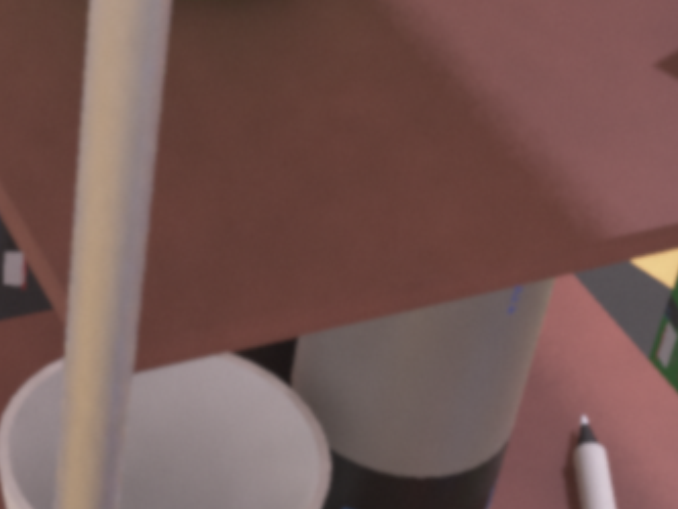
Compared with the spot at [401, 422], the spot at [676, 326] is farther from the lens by 34 cm.
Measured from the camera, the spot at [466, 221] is 41 cm away.
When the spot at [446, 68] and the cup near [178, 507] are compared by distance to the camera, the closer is the spot at [446, 68].
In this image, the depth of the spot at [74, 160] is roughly 40 cm.
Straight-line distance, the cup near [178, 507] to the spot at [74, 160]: 19 cm.
